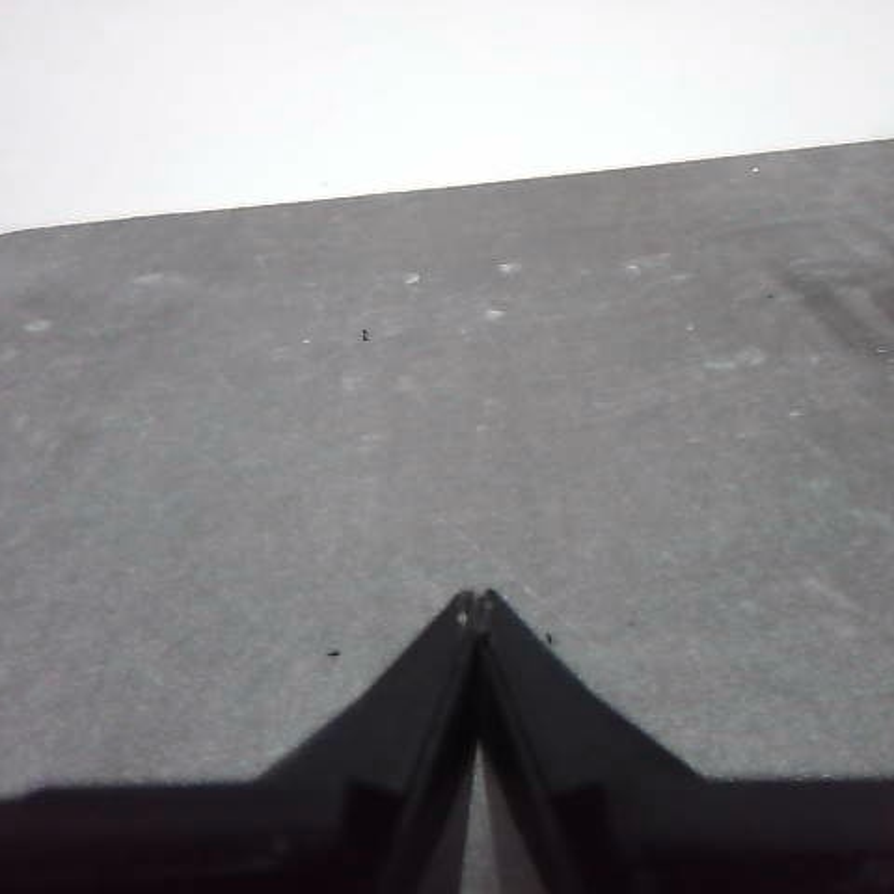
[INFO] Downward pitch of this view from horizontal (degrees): 33
